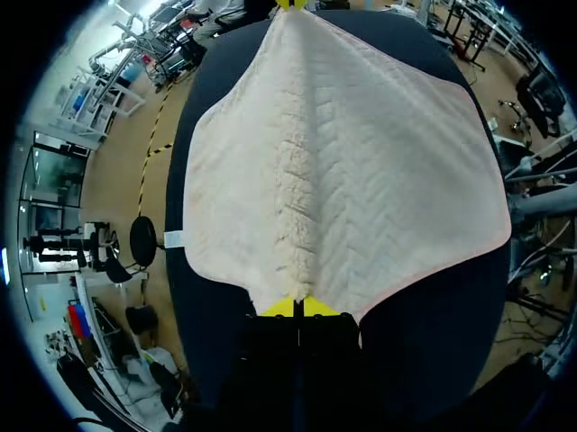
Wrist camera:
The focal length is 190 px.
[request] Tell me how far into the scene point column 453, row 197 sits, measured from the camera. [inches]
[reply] It's roughly 6.5 in from the lens.
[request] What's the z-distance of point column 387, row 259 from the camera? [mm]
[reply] Somewhere near 177 mm.
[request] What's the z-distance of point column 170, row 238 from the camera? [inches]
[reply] Roughly 12.3 in from the viewpoint.
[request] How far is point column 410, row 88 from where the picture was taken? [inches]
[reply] 6.9 in, roughly.
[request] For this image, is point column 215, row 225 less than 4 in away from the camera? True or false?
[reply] False.
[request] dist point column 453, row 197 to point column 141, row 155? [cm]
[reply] Roughly 222.0 cm.
